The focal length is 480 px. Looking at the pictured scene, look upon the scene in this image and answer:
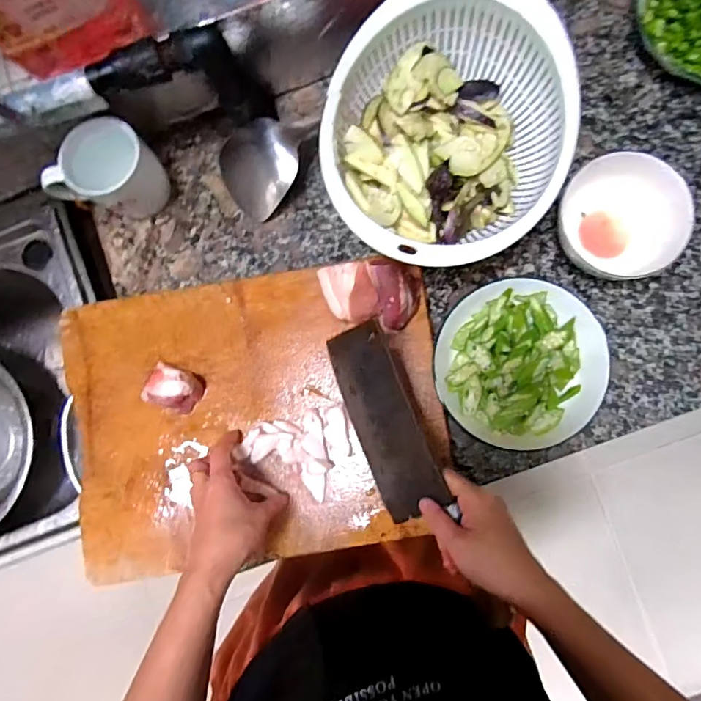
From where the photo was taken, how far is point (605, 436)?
487 millimetres

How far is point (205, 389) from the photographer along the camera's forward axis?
1.729 feet

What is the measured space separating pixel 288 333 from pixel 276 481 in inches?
6.12

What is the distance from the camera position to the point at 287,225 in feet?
1.82

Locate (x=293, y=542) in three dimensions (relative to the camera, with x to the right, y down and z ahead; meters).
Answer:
(-0.056, 0.196, 0.493)

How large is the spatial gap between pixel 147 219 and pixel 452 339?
0.37 metres

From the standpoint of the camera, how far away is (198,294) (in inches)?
21.11

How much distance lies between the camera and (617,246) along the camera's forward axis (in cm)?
49.1

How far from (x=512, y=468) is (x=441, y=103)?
0.39 meters

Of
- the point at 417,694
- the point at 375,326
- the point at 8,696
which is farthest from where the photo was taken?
the point at 8,696

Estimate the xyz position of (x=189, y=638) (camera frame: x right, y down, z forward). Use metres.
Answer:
(-0.119, 0.216, 0.366)

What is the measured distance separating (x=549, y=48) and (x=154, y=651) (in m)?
0.61

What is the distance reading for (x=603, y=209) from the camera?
50.0 centimetres

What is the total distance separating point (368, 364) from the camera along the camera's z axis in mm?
429

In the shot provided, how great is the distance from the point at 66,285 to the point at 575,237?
1.885 ft

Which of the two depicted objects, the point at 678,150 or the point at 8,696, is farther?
the point at 8,696

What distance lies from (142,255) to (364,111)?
0.29m

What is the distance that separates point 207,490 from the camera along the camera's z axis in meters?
0.44

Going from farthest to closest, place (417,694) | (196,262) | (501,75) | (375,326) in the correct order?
(196,262), (501,75), (375,326), (417,694)

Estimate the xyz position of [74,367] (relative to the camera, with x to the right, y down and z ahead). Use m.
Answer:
(-0.291, 0.020, 0.544)

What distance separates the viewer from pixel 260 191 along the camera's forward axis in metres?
0.56

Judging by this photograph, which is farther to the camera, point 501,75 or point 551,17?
point 501,75

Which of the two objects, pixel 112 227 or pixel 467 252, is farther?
pixel 112 227
